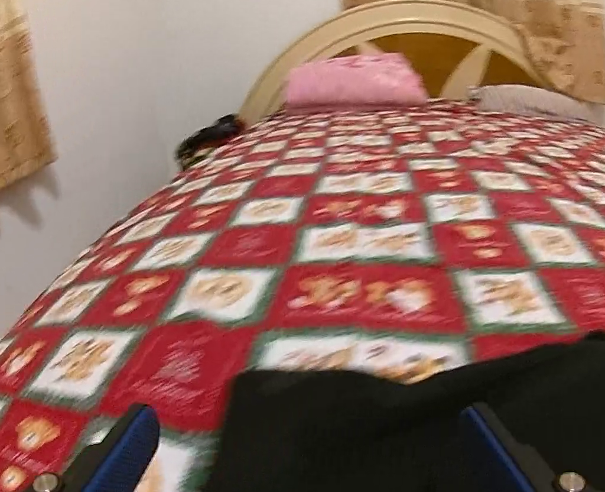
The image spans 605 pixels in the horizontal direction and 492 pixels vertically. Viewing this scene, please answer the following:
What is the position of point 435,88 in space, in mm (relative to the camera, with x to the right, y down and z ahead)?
(647, -803, 1595)

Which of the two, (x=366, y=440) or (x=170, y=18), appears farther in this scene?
(x=170, y=18)

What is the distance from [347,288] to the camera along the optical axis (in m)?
0.300

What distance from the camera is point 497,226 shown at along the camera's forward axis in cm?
36.6

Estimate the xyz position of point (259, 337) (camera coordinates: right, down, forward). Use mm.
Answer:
(-31, 66, 254)

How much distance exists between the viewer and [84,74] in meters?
1.269

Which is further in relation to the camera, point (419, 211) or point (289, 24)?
point (289, 24)

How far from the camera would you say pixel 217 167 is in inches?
30.73

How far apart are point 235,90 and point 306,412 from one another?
6.275 feet

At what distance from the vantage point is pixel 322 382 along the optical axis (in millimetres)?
176

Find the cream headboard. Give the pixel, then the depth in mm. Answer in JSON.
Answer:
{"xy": [400, 17], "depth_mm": 1468}

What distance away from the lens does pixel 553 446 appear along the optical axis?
122 mm

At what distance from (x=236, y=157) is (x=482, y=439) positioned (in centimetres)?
83.6

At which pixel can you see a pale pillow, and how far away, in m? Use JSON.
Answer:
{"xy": [523, 97], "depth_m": 1.286}

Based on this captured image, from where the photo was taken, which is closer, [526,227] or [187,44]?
[526,227]

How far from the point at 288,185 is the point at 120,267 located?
282mm

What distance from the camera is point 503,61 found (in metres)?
1.447

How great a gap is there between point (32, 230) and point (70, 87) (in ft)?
2.091

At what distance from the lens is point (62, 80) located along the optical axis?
1.145m
